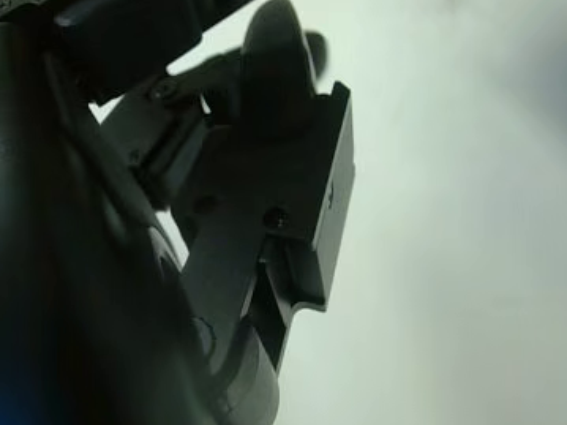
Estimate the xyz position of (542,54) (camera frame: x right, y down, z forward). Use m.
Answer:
(0.067, -0.042, 0.134)

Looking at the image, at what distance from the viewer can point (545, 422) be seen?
16.8 cm

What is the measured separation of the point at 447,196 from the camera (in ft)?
0.552

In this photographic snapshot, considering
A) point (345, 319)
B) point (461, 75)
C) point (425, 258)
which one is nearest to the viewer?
point (461, 75)

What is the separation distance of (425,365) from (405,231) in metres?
0.053

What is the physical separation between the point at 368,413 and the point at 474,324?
0.082 m

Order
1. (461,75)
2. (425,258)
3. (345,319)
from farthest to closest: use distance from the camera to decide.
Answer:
(345,319) > (425,258) > (461,75)

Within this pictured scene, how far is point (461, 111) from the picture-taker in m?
0.155

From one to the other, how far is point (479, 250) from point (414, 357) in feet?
0.188

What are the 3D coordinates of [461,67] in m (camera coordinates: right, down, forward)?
(0.053, -0.044, 0.150)

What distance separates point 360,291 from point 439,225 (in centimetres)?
5.3

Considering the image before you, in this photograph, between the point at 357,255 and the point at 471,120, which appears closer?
the point at 471,120

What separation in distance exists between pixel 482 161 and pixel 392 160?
31 millimetres

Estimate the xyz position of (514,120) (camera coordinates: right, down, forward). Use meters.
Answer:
(0.064, -0.027, 0.145)

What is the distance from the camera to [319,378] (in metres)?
0.255

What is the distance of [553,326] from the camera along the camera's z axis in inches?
6.16

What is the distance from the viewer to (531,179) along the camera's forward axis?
147mm

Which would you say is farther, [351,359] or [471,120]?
[351,359]

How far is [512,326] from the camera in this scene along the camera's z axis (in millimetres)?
167

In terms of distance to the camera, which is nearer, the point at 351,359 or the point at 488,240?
the point at 488,240

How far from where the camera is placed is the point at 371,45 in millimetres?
169

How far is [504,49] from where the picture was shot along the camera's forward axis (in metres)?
0.140

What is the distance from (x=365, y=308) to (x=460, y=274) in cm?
5.0
